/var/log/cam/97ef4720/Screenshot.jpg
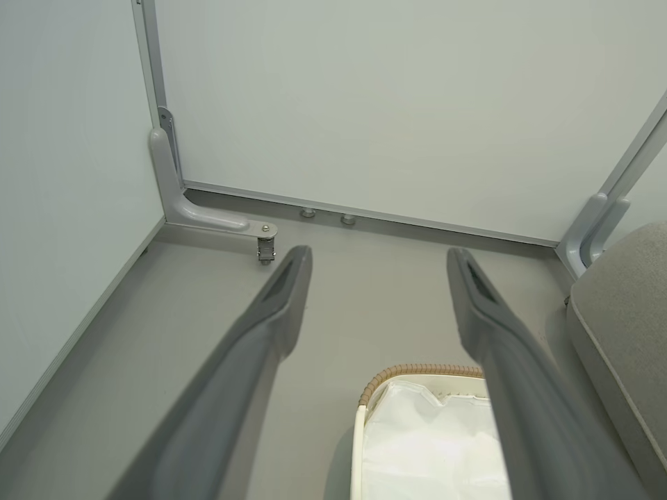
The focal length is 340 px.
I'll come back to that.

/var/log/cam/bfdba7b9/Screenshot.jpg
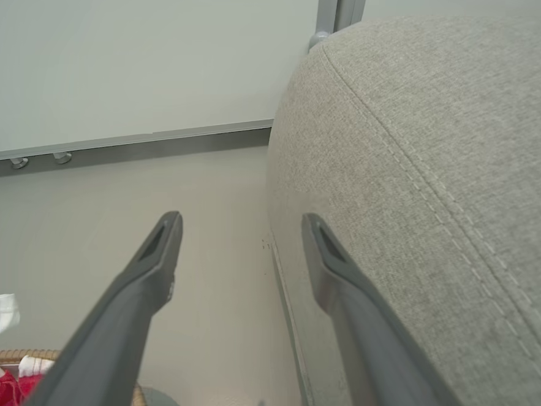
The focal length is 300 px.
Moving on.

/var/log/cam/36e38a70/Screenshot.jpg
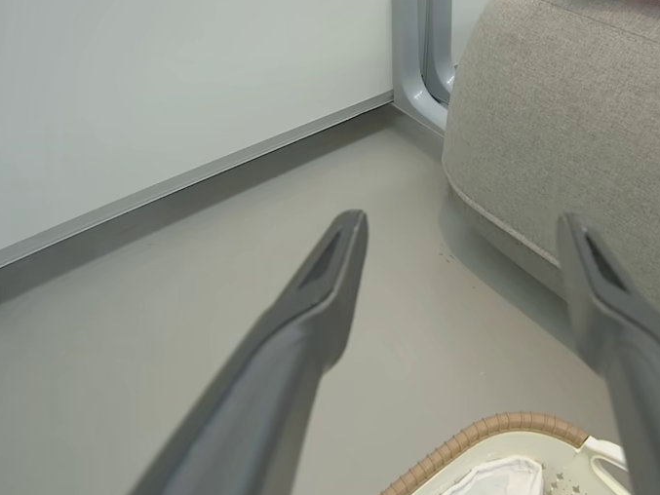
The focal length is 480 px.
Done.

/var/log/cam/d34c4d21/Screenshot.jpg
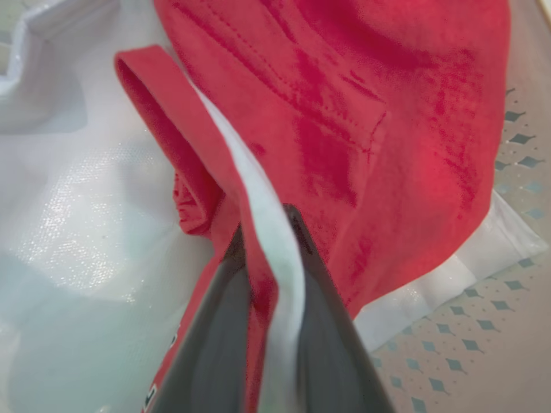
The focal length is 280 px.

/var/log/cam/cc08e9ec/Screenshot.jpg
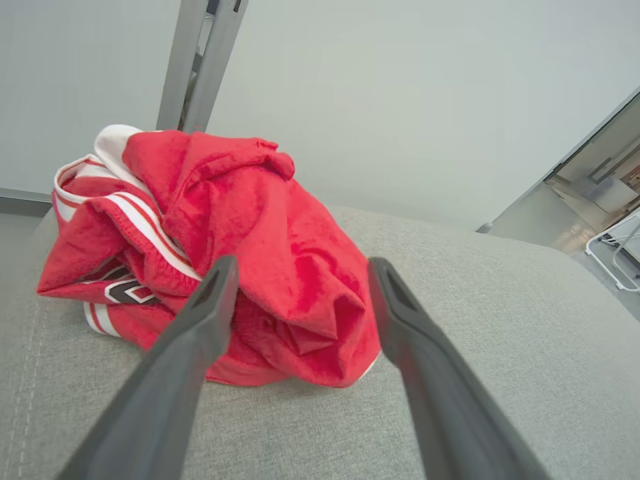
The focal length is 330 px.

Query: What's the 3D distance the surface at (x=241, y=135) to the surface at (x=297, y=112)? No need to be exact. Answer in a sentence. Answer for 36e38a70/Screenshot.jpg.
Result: It comes to 8 cm.
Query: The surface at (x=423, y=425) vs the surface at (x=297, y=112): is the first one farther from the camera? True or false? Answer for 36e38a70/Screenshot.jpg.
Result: False
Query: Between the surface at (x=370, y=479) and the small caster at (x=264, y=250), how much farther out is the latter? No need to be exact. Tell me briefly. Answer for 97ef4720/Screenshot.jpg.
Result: 29 cm more distance.
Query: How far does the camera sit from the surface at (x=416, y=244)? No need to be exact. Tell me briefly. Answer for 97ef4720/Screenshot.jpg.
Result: 85 cm or so.
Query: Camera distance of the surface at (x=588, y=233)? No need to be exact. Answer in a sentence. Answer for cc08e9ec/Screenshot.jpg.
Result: It's roughly 305 cm from the lens.
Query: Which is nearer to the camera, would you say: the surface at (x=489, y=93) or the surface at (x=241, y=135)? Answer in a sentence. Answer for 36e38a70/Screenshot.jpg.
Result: It looks like the surface at (x=489, y=93) is nearer.
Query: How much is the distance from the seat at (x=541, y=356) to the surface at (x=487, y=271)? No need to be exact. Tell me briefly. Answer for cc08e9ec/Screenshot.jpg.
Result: Close to 13 cm.
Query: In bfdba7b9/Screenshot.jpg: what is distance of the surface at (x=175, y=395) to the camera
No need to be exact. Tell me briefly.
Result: Roughly 36 cm.
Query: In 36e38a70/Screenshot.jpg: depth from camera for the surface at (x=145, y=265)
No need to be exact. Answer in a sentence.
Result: That's 61 cm.
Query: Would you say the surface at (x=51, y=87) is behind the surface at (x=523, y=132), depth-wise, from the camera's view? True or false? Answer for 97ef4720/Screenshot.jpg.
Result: False
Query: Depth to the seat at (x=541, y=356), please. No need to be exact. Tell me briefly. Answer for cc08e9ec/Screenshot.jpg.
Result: Around 39 cm.
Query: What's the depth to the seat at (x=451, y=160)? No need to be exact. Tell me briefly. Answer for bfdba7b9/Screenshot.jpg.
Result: Approximately 15 cm.
